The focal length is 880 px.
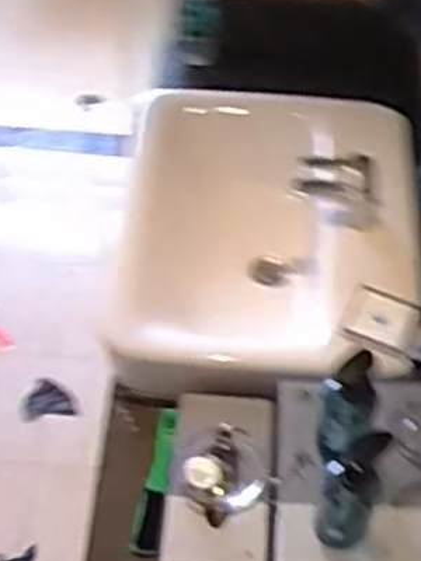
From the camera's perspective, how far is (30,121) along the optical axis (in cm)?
287.6

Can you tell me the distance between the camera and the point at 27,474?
1.954 meters

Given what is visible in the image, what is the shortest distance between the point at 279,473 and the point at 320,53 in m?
0.906

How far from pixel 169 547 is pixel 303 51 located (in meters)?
1.004

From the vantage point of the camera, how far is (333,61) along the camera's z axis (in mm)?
1670

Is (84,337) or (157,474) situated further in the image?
(84,337)

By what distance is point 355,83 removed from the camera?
5.535 ft

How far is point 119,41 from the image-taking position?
2.809 m

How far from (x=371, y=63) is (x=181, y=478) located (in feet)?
3.070

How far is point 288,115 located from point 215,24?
25.7 cm

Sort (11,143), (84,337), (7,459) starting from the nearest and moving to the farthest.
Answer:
(7,459) < (84,337) < (11,143)

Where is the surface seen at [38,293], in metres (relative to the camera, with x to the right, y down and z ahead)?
(-0.476, 0.041, 2.487)

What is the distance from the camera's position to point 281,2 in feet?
5.427

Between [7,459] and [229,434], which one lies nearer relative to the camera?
[229,434]

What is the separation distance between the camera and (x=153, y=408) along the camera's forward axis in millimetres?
1221

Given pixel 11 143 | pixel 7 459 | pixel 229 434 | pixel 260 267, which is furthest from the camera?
pixel 11 143

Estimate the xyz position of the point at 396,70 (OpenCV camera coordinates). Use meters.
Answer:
(0.343, -0.383, 1.660)

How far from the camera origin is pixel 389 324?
1.209 metres

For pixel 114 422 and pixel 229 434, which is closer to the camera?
pixel 229 434

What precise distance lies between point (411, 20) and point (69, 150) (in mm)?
1622

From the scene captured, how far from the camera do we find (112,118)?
2792 mm

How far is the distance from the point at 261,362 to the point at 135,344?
0.575 ft

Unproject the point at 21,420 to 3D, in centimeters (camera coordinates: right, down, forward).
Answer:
(-44.3, 32.9, 207.1)
